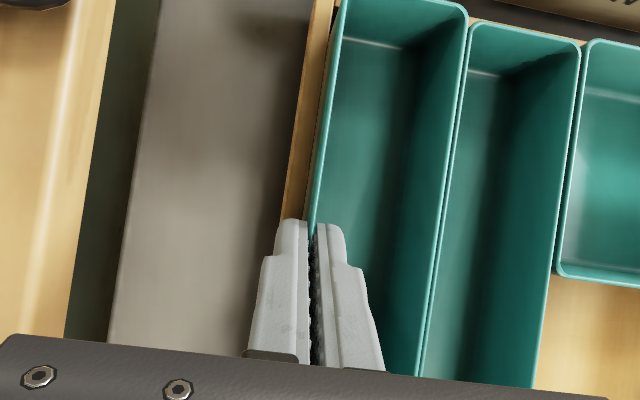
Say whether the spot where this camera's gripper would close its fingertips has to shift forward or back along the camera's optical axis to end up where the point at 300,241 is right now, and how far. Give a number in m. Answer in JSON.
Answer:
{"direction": "back", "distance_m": 0.020}

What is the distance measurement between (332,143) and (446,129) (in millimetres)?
55

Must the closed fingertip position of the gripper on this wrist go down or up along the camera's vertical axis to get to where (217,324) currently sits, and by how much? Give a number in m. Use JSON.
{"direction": "down", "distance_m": 0.044}

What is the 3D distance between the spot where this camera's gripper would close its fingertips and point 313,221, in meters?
0.015

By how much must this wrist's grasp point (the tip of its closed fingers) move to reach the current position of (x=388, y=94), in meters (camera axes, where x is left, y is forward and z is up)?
(-0.037, 0.034, 0.067)

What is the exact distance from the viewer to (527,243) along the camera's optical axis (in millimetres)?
183

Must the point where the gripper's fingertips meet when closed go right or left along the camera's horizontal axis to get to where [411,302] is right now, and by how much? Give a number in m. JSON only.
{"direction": "right", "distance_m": 0.042}

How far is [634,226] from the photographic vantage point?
21.9 centimetres

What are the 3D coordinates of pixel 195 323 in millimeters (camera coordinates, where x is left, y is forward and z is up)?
(60, 204, -60)

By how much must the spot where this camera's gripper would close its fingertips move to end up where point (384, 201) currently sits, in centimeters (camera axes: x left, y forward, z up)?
(-3.5, 3.4, 1.6)

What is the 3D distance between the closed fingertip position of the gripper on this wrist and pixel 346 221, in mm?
37

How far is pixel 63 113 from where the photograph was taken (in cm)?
14.2

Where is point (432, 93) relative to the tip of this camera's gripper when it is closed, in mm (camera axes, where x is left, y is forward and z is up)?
(-53, 16, 63)

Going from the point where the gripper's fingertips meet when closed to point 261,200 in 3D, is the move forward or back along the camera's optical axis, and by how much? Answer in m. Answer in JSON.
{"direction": "forward", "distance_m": 0.043}

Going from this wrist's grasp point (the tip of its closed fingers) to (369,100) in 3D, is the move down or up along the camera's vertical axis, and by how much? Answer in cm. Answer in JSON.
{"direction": "up", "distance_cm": 6.4}

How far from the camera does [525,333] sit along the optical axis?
0.575 feet

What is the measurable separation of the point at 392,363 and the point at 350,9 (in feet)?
0.488

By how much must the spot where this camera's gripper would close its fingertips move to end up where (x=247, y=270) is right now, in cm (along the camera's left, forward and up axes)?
(3.1, 4.3, -1.8)

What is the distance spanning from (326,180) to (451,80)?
0.069 meters

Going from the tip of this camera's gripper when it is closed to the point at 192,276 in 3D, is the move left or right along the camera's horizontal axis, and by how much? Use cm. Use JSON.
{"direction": "left", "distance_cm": 5.7}
